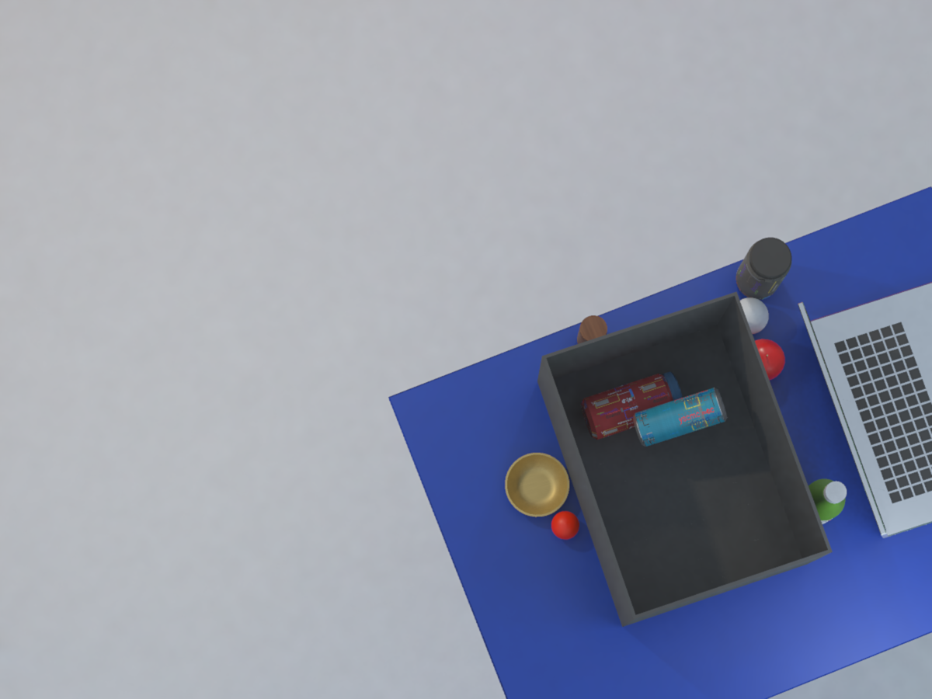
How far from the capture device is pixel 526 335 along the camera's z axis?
13.262 feet

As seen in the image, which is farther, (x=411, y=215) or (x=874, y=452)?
(x=411, y=215)

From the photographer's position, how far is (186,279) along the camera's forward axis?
406.6cm

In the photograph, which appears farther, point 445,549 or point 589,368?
point 445,549

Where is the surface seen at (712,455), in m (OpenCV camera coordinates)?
(0.381, 0.164, 3.116)

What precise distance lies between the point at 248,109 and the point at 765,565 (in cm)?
160.8

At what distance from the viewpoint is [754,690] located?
10.016ft

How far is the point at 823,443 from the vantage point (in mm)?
3122

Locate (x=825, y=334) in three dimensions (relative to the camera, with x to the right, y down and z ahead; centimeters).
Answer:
(56.1, -2.4, 314.1)

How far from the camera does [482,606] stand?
10.096 feet

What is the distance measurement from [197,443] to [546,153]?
3.010 ft

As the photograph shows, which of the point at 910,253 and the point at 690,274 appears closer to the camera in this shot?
the point at 910,253

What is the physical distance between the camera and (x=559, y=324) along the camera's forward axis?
4.046m

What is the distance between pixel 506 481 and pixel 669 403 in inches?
10.87

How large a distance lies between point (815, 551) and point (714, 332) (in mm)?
395

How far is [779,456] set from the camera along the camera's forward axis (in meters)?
3.002

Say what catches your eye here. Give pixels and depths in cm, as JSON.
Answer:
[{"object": "cylinder", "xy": [591, 328], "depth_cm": 306.7}, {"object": "laptop", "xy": [884, 399], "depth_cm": 312.1}]

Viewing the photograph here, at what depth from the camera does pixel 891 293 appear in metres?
3.165
